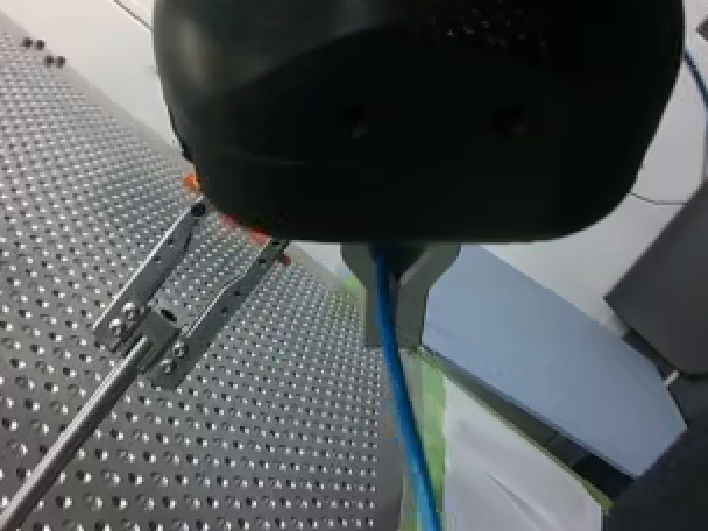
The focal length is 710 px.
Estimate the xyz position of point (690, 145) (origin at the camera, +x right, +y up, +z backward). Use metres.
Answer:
(0.679, 0.241, -1.459)

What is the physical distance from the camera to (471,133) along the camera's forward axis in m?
0.079

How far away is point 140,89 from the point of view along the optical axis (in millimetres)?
1279

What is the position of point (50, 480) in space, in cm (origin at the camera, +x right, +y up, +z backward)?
(-10.2, -7.3, -23.5)

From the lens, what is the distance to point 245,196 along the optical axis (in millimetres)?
86

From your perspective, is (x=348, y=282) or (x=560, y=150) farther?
(x=348, y=282)

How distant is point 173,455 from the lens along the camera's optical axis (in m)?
0.373

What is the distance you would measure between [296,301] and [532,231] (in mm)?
620

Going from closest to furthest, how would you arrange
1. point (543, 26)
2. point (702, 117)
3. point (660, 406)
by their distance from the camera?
point (543, 26) < point (660, 406) < point (702, 117)

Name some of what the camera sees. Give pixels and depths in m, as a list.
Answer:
- white wall (646, 227): 1.502 m
- blue-grey board (539, 364): 1.053 m

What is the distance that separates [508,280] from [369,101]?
1243mm

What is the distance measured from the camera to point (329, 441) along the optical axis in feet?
1.665

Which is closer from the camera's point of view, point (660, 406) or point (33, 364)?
point (33, 364)

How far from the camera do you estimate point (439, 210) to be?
8.7 cm

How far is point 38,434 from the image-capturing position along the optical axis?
0.319 metres

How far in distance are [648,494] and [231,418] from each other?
579 mm

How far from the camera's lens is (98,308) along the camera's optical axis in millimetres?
441

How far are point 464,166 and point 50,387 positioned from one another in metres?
0.328
